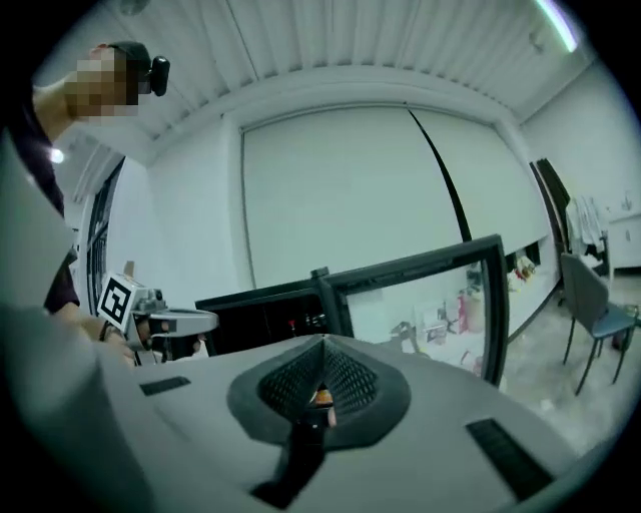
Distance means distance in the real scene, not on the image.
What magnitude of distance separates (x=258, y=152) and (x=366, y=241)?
118.0cm

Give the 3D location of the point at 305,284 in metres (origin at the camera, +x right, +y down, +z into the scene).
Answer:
(-0.039, 0.051, 0.333)

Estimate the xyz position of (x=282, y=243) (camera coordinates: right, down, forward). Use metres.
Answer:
(-0.282, -0.120, 1.026)

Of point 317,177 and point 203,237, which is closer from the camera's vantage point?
point 203,237

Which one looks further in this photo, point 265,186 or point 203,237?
point 265,186

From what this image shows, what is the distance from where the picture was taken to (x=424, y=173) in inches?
41.69

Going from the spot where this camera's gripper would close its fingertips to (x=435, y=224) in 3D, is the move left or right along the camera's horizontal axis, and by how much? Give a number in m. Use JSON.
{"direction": "right", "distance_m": 0.890}

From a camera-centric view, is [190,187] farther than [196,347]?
Yes

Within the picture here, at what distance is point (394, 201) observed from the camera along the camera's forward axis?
3.422 feet

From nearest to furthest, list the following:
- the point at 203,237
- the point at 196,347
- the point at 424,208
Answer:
the point at 196,347
the point at 203,237
the point at 424,208

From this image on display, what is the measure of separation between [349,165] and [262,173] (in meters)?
0.689

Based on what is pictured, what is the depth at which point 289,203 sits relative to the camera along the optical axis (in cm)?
104.9

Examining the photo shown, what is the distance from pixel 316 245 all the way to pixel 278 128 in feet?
3.898

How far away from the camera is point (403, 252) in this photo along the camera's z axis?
1.018 meters

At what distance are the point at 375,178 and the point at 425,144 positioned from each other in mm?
751

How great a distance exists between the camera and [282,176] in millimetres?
1068

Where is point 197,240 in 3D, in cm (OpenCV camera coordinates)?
(-88.5, -14.3, 88.3)

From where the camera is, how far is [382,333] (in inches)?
11.22

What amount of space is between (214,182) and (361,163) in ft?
3.691

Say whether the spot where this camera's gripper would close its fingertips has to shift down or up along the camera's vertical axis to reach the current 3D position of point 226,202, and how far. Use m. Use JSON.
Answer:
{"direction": "up", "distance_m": 0.439}

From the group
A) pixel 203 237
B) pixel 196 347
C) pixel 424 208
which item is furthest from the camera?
pixel 424 208

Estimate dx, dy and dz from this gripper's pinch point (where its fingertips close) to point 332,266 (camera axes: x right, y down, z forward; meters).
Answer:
(0.063, -0.021, 0.908)

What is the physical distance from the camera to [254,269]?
1.009m

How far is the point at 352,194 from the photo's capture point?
1.049 m

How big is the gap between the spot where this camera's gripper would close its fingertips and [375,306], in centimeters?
21.1

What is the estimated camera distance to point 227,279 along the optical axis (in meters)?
0.836

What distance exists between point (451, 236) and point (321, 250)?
107.0 cm
